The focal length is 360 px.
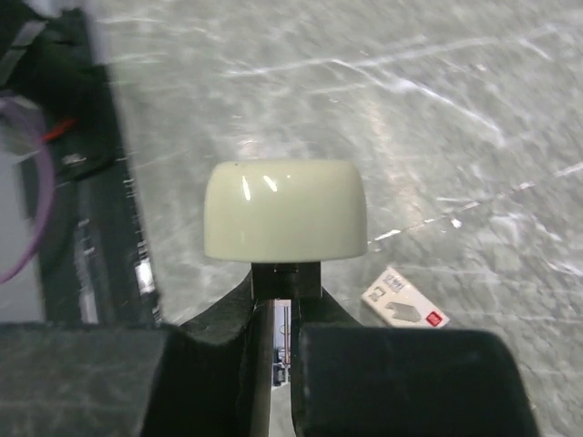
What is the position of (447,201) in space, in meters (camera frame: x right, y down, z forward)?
(0.114, -0.011, 0.272)

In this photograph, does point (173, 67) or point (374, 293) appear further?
point (173, 67)

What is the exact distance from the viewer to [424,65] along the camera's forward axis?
0.971 ft

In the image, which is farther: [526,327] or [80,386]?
[526,327]

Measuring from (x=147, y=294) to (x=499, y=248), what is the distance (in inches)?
11.43

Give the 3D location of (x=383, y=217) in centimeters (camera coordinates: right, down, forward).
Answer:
(6.7, 0.0, 28.1)

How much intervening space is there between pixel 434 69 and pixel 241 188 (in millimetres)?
263

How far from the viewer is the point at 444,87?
0.288 m

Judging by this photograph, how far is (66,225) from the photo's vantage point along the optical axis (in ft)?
1.149

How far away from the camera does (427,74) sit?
11.57 inches

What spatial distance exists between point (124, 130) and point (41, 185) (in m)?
0.107

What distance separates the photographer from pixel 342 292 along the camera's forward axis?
0.914 feet

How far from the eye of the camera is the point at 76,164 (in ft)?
1.178

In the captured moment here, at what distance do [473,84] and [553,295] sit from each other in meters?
0.168

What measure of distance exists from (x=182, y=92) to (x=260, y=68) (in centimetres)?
8.1

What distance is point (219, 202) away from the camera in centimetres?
9.6

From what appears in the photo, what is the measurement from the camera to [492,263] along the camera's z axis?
257 millimetres

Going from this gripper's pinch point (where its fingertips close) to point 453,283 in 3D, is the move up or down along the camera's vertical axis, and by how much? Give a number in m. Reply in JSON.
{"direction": "down", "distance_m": 0.030}

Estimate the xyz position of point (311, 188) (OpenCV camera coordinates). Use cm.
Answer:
(0.3, -0.7, 9.1)

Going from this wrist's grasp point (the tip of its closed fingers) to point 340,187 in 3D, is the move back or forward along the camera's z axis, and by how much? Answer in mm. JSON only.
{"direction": "back", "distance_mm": 56}

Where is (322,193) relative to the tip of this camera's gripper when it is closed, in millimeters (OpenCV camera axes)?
(12, -24, -58)

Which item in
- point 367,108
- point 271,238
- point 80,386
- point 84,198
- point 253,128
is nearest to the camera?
point 80,386

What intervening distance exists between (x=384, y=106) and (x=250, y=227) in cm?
24.3

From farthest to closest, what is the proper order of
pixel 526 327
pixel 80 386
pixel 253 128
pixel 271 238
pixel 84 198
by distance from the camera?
pixel 84 198, pixel 253 128, pixel 526 327, pixel 271 238, pixel 80 386

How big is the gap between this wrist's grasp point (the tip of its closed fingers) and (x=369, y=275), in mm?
143

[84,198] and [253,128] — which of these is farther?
[84,198]

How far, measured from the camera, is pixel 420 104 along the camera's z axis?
0.291 m
